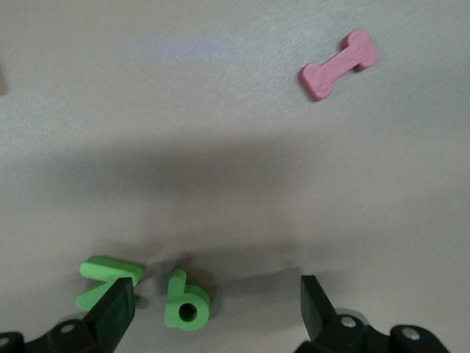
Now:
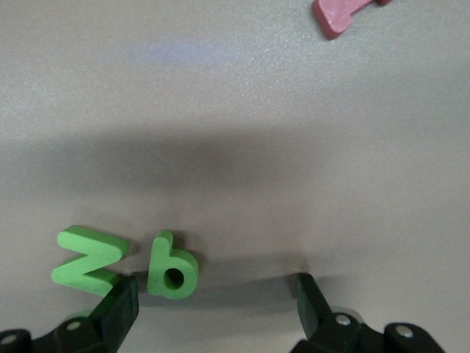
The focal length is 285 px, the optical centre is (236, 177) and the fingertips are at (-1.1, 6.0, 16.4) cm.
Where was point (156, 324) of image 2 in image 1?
[173, 351]
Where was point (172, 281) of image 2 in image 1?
[187, 314]
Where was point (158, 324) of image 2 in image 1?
[175, 351]
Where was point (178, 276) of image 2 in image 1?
[191, 310]
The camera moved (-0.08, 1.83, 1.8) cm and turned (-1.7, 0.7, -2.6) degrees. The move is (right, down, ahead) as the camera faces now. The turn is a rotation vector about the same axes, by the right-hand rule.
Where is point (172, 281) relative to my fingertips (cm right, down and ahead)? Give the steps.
Same point in image 1: (187, 314)
Lens distortion: small
With the camera's turn undone = (187, 314) rotated by (1.7, -0.7, 2.6) degrees = (178, 302)
Disparity in y = 302 - 281 = 21 px
Pixels from centre = 302 - 177 = 125 px
Depth = (focal length * move down - pixels from centre * move ahead) / disparity = (285 * 1.83 - 125 * 1.8) / 21 = (521.55 - 225) / 21 = 296.55 / 21 = 14.1 cm
Right of the camera = (x - centre x) * depth / focal length = (172 - 236) * 14.1 / 285 = -3.2 cm
Down from the camera = (y - centre y) * depth / focal length = (281 - 177) * 14.1 / 285 = 5.1 cm
Offset = (right, down, depth) - fingertips = (-3.2, 5.1, 14.1) - (-1.1, 6.0, 16.4) = (-2.1, -0.9, -2.3) cm
Would the fingertips close on that exact spot? maybe
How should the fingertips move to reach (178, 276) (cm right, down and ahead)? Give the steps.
Same point in image 1: (191, 310)
Lens distortion: small
With the camera's turn undone = (191, 310) rotated by (1.7, -0.7, 2.6) degrees = (182, 298)
Disparity in y = 298 - 276 = 22 px
Pixels from centre = 298 - 177 = 121 px
Depth = (focal length * move down - pixels from centre * move ahead) / disparity = (285 * 1.83 - 121 * 1.8) / 22 = (521.55 - 217.8) / 22 = 303.75 / 22 = 13.8 cm
Right of the camera = (x - centre x) * depth / focal length = (178 - 236) * 13.8 / 285 = -2.8 cm
Down from the camera = (y - centre y) * depth / focal length = (276 - 177) * 13.8 / 285 = 4.8 cm
Offset = (right, down, depth) - fingertips = (-2.8, 4.8, 13.8) - (-1.1, 6.0, 16.4) = (-1.7, -1.2, -2.6) cm
Would the fingertips close on that exact spot? maybe
